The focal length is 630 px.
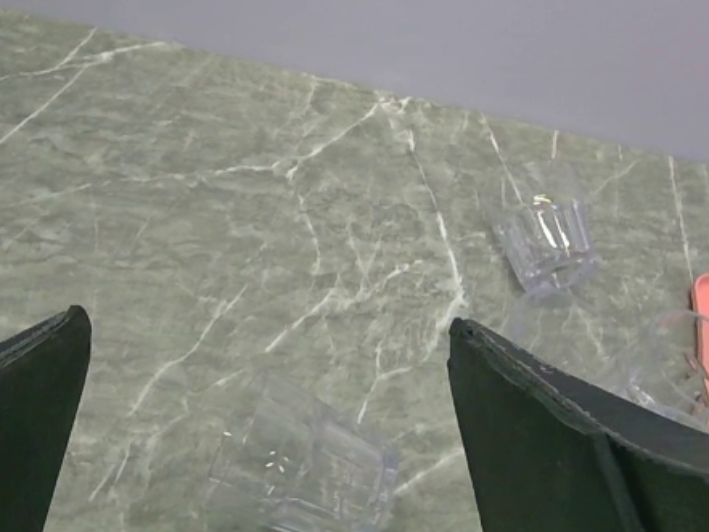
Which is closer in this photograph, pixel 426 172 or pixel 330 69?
pixel 426 172

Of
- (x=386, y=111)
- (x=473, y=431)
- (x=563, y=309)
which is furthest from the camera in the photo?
(x=386, y=111)

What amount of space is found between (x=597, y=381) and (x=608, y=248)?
162 mm

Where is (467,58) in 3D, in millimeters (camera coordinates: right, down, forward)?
(115, -214, 658)

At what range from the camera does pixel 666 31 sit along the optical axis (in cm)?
64.5

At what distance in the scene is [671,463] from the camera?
0.228ft

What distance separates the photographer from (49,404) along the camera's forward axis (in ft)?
0.40

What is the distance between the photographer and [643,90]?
702 mm

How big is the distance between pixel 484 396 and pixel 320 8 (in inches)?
21.83

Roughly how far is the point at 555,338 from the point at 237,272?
0.27m

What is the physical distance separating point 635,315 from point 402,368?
24.5cm

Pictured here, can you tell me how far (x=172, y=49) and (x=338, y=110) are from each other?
7.00 inches

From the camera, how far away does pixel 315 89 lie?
2.110 ft

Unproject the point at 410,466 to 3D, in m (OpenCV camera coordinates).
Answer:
(0.037, 0.134, 0.428)

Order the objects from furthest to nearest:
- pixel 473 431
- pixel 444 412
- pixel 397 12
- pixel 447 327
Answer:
pixel 397 12 → pixel 447 327 → pixel 444 412 → pixel 473 431

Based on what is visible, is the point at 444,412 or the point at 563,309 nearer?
the point at 444,412

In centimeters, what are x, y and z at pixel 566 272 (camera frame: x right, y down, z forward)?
(17.5, 0.5, 54.3)

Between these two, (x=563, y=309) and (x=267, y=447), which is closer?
(x=267, y=447)

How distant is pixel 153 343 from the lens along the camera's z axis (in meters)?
0.42

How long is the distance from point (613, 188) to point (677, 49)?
0.15 metres

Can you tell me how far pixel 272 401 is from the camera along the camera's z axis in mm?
419

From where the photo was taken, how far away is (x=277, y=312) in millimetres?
467

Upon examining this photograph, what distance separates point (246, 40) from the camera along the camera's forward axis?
2.056ft
